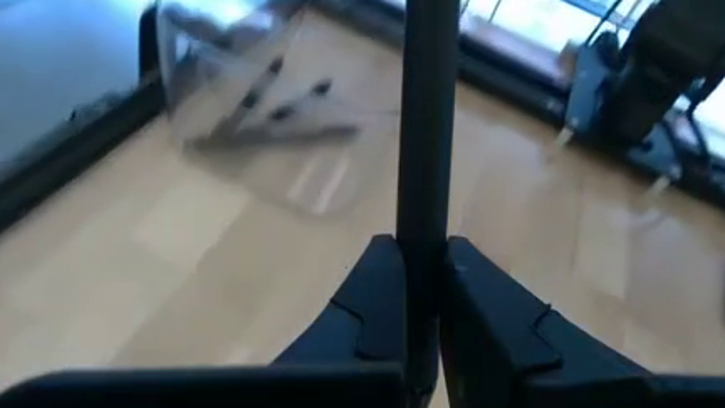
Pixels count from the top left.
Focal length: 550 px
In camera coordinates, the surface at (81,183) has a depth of 14.4 inches.
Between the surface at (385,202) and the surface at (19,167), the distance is 9.8 inches.
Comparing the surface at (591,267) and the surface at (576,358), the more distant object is the surface at (591,267).
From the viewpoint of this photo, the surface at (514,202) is 18.6 inches away.
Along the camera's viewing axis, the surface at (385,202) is 16.9 inches out.
